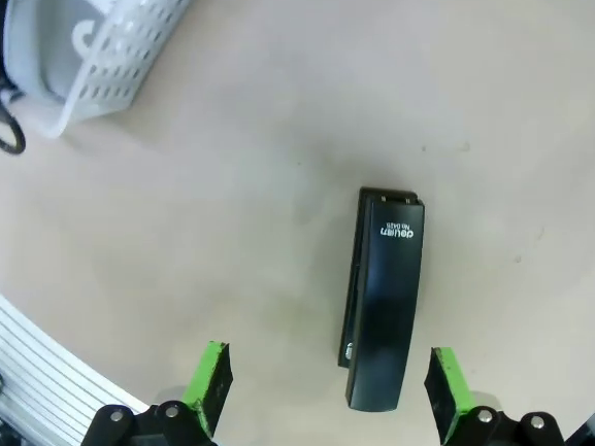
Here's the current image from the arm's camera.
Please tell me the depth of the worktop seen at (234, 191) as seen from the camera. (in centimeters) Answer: 21.3 cm.
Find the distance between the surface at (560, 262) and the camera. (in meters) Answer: 0.210 m.
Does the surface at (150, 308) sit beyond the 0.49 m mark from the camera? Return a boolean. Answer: False
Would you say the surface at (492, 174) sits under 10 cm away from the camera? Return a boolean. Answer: False
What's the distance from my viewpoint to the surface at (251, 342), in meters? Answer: 0.241 m.
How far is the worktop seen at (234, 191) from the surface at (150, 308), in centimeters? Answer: 10.5 cm.
